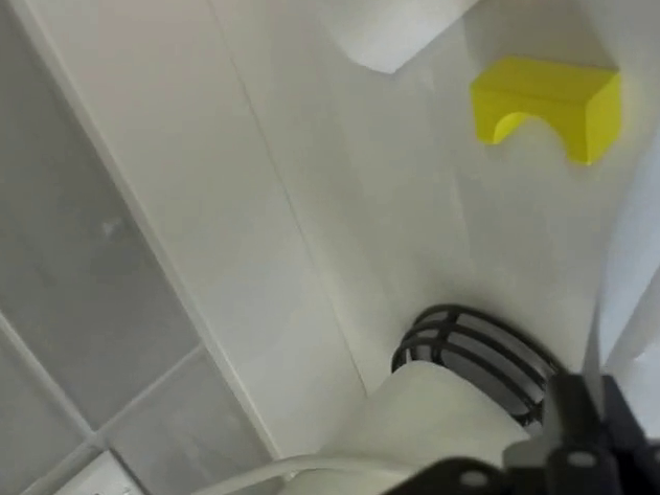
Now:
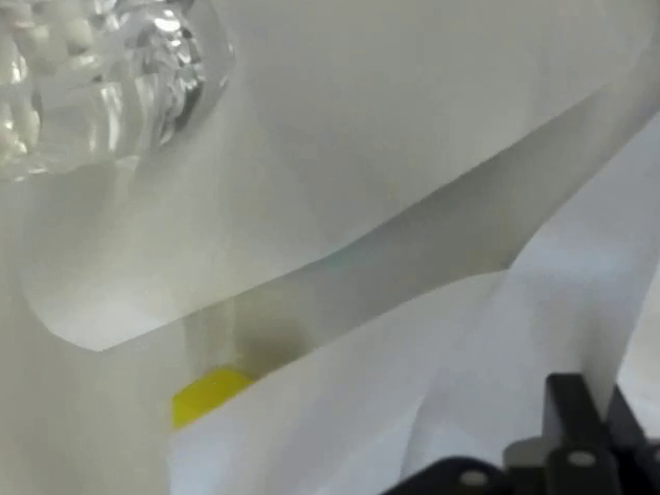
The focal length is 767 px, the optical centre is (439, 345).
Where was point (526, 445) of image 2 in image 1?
on the gripper
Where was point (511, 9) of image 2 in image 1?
out of view
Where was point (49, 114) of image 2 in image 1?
out of view
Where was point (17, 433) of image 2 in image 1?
[330, 177]
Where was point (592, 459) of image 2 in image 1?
on the gripper
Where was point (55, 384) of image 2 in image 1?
[357, 121]
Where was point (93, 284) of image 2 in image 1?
[383, 0]
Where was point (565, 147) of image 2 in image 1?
out of view
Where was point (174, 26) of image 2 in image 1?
out of view
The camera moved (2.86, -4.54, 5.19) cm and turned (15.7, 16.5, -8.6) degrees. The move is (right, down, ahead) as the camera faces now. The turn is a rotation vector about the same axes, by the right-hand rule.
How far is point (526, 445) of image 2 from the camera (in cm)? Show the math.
Match in image 1: it moves with the camera, so can't triangulate
Estimated depth ≈ 14.5 cm
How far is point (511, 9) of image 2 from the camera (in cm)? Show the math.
Match in image 1: out of view, so can't triangulate
Estimated depth ≈ 18.7 cm
